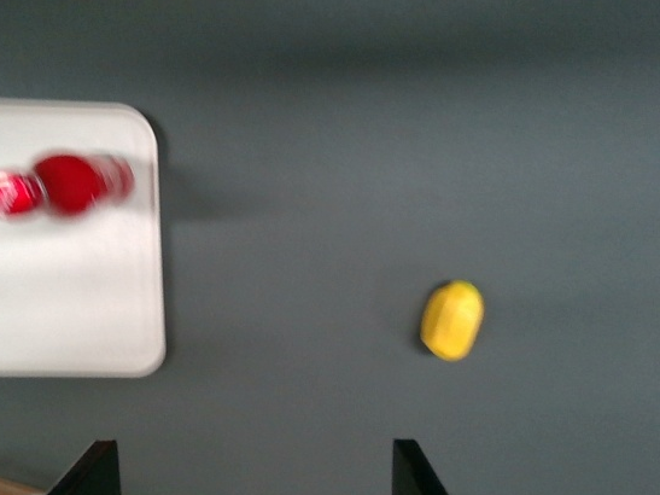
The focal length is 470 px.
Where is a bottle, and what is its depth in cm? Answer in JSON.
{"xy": [65, 182], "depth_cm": 31.5}
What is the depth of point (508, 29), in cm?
43.4
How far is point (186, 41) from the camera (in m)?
0.42
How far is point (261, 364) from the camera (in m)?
0.51
